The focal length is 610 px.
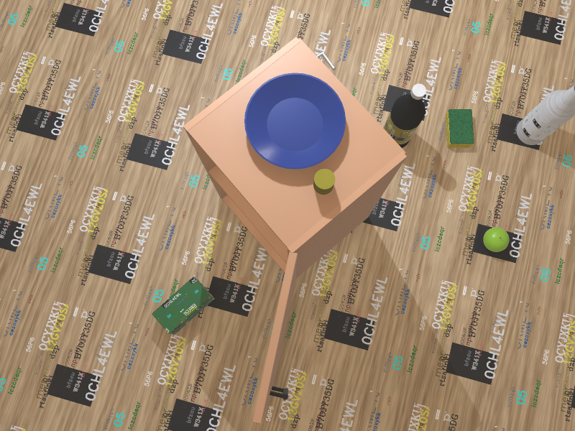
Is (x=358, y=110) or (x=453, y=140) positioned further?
(x=453, y=140)

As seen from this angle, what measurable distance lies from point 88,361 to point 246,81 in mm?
848

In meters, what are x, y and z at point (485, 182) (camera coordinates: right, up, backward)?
(0.513, 0.085, -1.582)

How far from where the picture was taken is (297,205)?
102.2 centimetres

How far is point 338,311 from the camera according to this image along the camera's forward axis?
59.89 inches

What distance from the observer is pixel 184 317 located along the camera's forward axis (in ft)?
4.733

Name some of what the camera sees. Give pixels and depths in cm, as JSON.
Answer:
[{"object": "sponge", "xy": [459, 128], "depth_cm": 157.3}, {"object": "plate", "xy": [295, 121], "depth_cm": 104.6}, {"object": "cylinder", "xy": [323, 181], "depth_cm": 99.0}, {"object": "bottle", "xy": [406, 116], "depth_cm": 139.8}]

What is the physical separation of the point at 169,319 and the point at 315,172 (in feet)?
2.011

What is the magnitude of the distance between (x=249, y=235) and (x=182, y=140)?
0.312 metres

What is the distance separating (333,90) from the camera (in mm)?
1035

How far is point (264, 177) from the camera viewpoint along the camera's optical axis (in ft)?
3.383

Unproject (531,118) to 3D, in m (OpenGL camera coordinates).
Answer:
(0.602, 0.240, -1.508)

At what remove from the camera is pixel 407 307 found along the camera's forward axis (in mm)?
1522

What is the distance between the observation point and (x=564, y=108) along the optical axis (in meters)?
1.389

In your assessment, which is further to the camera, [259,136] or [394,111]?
[394,111]

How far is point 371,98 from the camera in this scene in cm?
163.0

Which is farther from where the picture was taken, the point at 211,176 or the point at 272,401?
the point at 272,401

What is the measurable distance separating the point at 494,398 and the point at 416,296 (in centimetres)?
30.3
